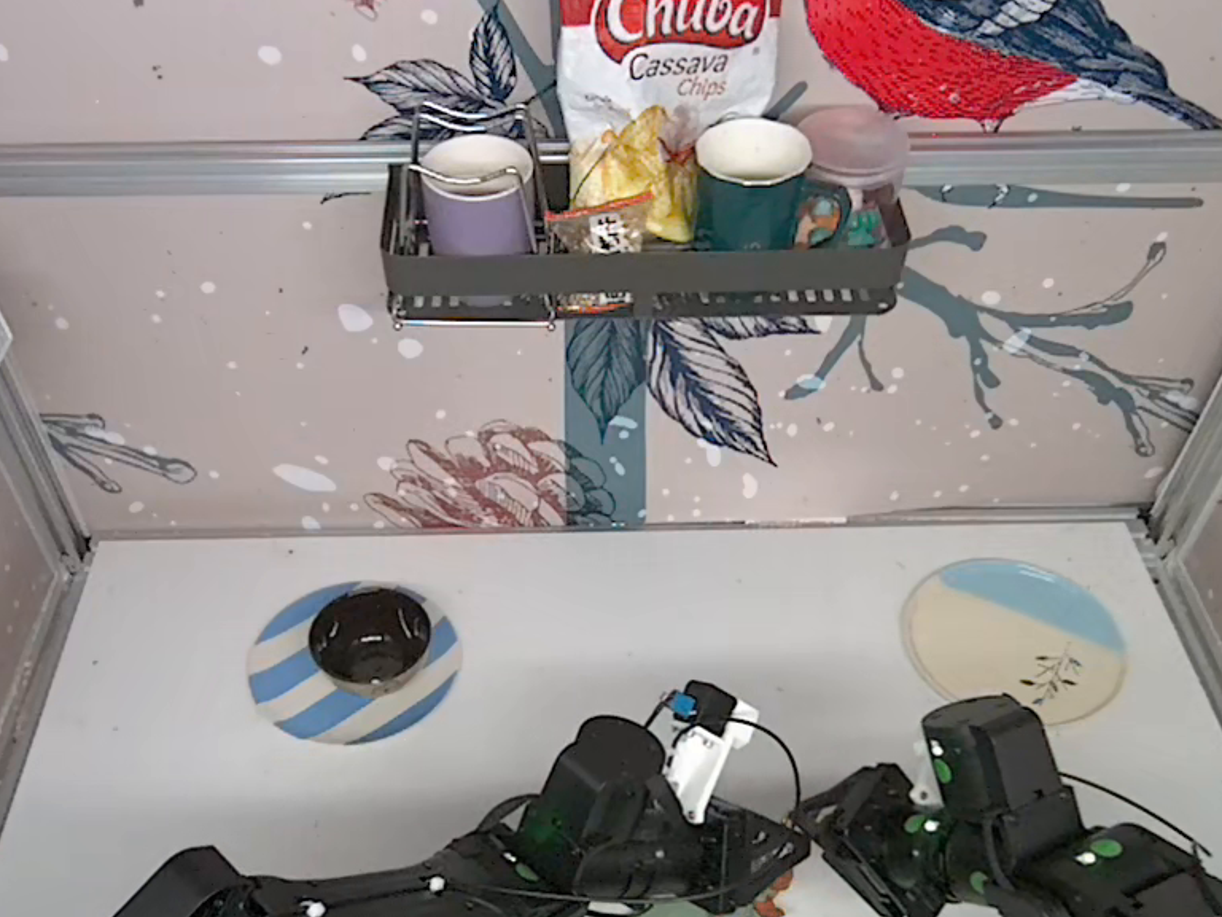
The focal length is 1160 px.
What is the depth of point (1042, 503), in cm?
127.4
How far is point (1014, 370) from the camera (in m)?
1.173
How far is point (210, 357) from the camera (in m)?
1.116
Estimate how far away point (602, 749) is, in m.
0.701
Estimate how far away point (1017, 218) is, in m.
1.042
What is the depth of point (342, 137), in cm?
95.8
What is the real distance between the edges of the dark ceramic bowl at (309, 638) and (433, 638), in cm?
11.6
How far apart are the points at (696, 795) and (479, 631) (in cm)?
40.2
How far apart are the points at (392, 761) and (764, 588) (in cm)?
42.2
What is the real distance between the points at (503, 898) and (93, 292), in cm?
73.5
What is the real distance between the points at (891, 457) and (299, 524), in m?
0.647
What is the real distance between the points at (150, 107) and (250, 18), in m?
0.112
